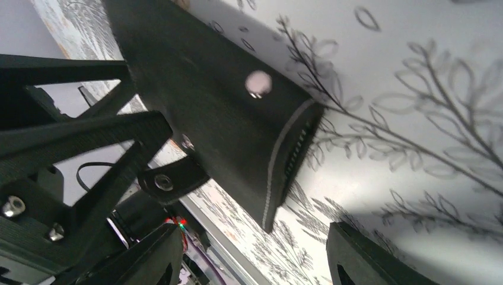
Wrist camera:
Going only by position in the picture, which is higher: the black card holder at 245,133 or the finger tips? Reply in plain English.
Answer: The black card holder at 245,133 is higher in the picture.
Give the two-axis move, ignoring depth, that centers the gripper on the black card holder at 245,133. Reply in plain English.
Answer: It needs 0.4 cm to the left and 4.2 cm up.
